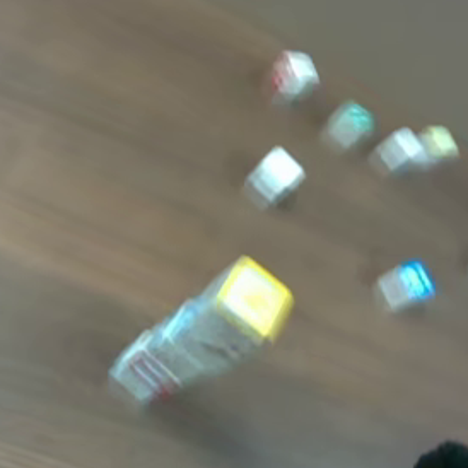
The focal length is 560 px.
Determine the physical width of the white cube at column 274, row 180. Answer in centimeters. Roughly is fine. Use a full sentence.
The white cube at column 274, row 180 has a width of 4 cm.
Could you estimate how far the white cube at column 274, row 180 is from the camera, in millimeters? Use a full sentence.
In camera coordinates, the white cube at column 274, row 180 has a depth of 484 mm.
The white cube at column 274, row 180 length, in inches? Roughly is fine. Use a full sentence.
Based on the photo, the length of the white cube at column 274, row 180 is estimated at 2 in.
